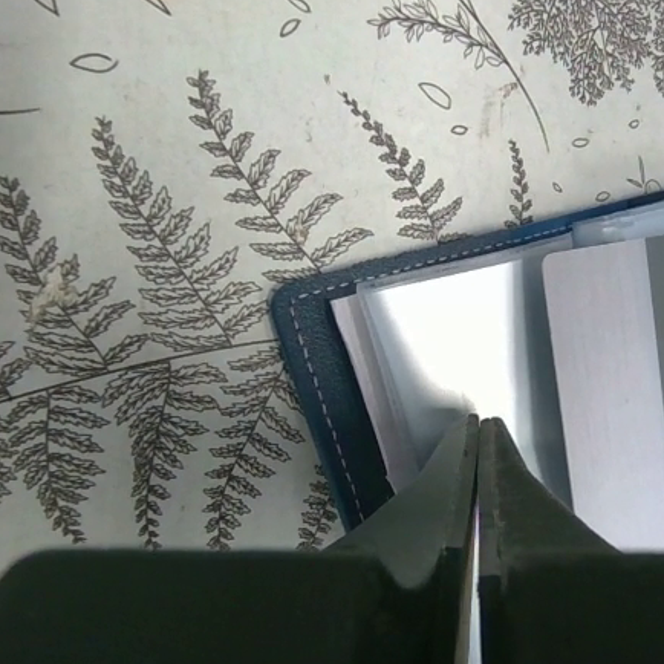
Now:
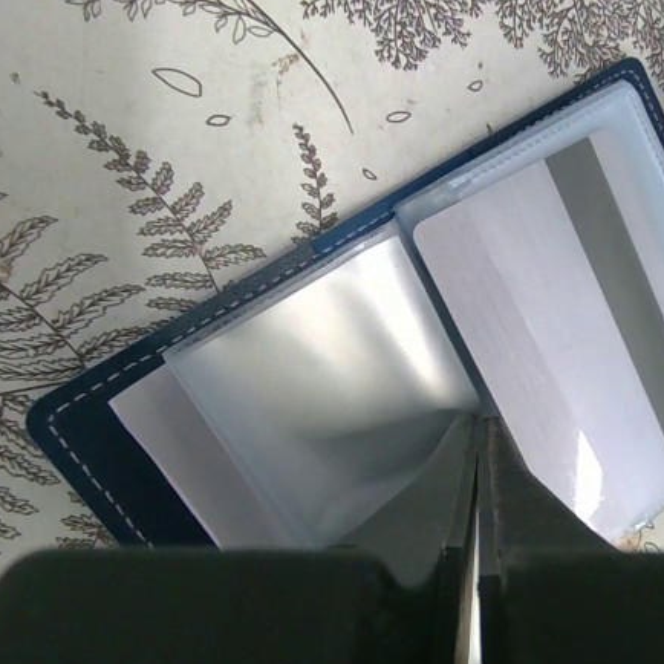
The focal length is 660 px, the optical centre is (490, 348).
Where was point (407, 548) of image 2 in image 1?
on the gripper
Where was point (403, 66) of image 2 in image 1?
[586, 101]
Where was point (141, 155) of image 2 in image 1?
[405, 151]
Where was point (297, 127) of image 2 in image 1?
[512, 142]
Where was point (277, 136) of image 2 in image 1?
[498, 148]
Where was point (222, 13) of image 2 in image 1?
[469, 43]
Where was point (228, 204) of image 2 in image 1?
[460, 199]
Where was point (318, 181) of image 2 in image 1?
[522, 188]
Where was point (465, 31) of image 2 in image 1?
[631, 78]
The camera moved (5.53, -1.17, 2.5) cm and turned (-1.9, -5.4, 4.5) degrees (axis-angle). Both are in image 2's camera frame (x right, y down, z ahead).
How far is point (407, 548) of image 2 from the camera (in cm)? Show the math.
Same point in image 1: it moves with the camera, so can't triangulate
Depth ≈ 7.7 cm
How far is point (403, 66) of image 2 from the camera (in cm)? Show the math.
Same point in image 1: (586, 101)
Lens distortion: small
With the camera's turn undone = (586, 101) rotated by (1.9, 5.4, -4.5) degrees = (631, 62)
Parallax in x = 631 − 403 = 228 px
Pixels from centre = 631 − 490 = 141 px
Depth = (focal length × move right − pixels from centre × move ahead) / parallax = (660 × 5.53 − 141 × 2.5) / 228 = (3649.8 − 352.5) / 228 = 3297.3 / 228 = 14.5 cm
